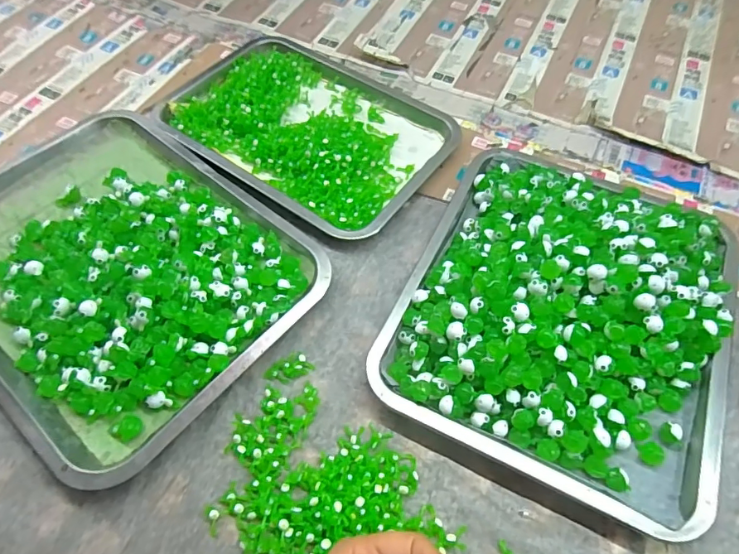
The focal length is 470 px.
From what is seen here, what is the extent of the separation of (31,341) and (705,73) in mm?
806

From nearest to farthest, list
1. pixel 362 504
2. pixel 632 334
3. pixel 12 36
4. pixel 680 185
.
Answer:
1. pixel 362 504
2. pixel 632 334
3. pixel 680 185
4. pixel 12 36

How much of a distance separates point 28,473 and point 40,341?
0.101 m

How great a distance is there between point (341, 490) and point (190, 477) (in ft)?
0.374

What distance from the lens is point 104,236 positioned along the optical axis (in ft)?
1.443

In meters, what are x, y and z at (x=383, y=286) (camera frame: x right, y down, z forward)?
(0.013, 0.008, 0.437)

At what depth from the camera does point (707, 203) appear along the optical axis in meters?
0.494

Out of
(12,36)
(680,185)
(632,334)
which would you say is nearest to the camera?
(632,334)

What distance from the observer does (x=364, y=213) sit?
46.5 centimetres

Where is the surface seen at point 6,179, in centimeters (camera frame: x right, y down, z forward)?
(-37.9, -10.2, 49.2)

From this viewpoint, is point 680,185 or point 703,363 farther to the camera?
point 680,185

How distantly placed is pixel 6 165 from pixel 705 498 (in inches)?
27.66

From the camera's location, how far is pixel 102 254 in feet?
1.369

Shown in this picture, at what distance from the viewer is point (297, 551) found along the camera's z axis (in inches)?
12.70

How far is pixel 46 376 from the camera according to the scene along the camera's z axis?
14.91 inches

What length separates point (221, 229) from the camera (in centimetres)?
45.1

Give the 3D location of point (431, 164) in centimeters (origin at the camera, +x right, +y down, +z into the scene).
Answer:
(6.5, -12.0, 49.9)

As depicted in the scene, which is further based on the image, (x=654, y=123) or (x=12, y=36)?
(x=12, y=36)

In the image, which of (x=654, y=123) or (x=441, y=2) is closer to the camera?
(x=654, y=123)

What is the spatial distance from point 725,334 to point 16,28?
886 millimetres

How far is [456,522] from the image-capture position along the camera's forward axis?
1.097 feet

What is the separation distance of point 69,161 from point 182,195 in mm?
145

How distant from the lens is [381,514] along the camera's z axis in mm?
332
